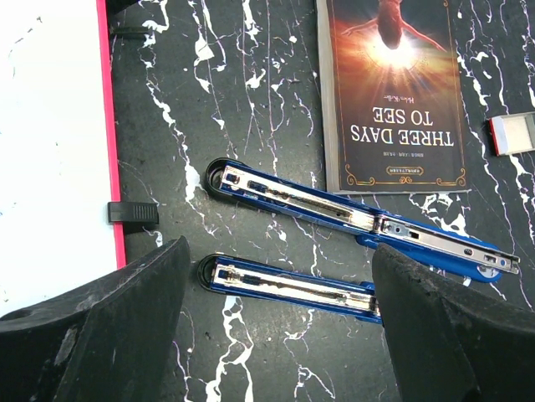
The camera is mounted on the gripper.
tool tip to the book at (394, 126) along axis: 18 cm
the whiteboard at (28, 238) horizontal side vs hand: Left
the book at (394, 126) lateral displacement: Right by 10 cm
